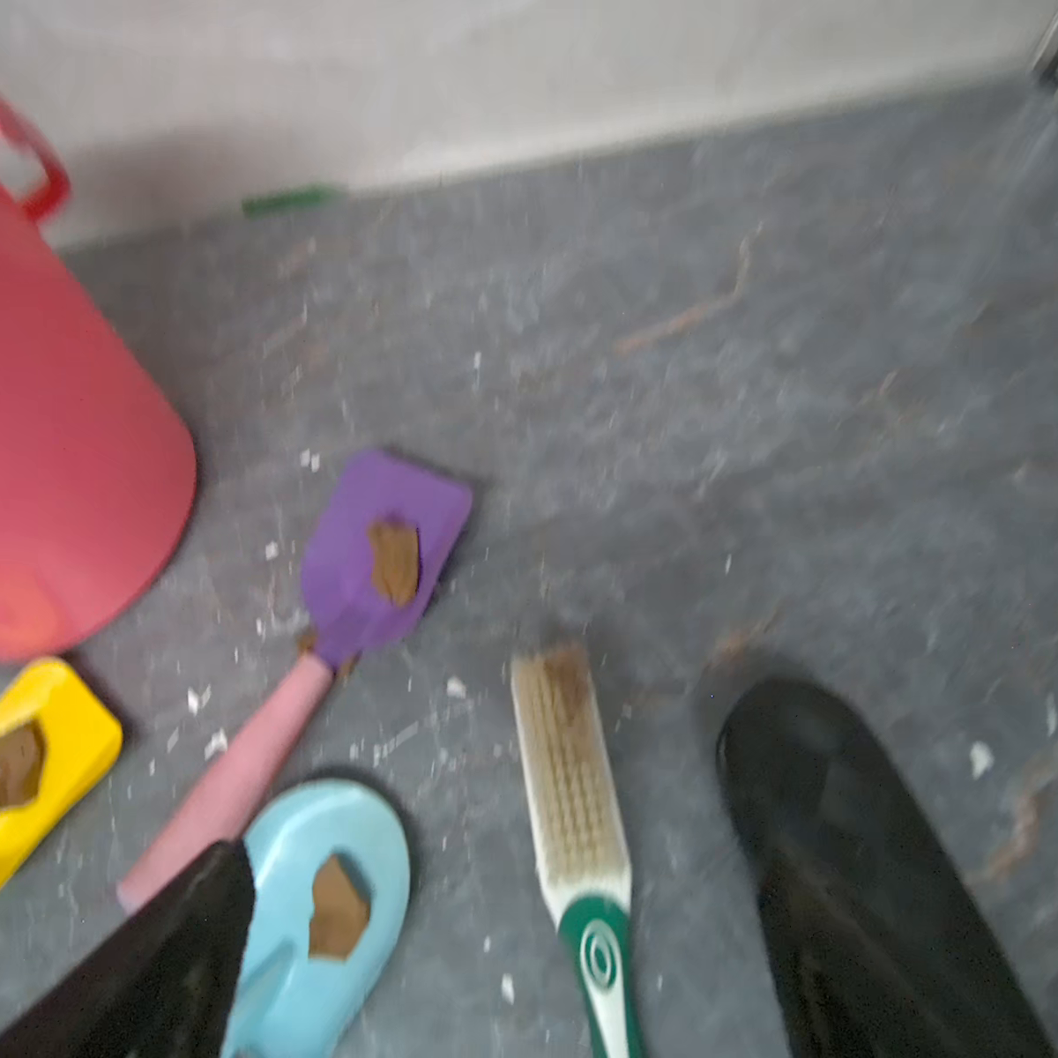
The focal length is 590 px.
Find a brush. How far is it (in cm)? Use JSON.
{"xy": [584, 865], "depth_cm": 21.0}
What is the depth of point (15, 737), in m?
0.271
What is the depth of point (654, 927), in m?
0.220
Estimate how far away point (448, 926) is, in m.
0.228
